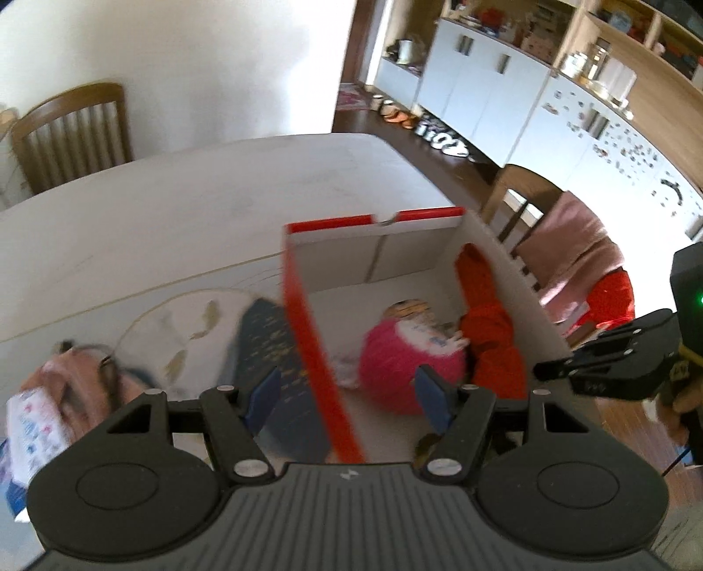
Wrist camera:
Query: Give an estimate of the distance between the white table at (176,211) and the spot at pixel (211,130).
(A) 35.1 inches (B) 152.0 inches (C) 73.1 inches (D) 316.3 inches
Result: A
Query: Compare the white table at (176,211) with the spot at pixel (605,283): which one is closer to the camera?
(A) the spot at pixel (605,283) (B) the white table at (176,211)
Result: B
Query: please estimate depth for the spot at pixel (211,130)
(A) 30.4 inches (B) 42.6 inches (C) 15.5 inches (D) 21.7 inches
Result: B
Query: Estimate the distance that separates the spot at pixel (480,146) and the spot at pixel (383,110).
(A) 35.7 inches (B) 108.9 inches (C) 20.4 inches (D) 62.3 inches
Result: A
